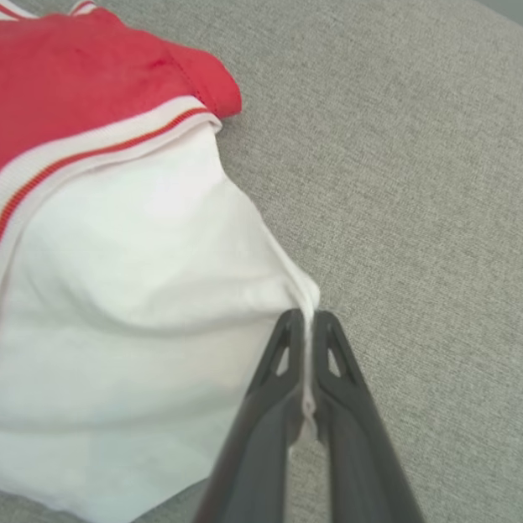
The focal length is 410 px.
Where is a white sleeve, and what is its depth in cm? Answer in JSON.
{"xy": [115, 317], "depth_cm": 11.9}
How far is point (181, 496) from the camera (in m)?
0.15
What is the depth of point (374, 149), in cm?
19.7
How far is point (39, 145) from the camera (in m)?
0.13
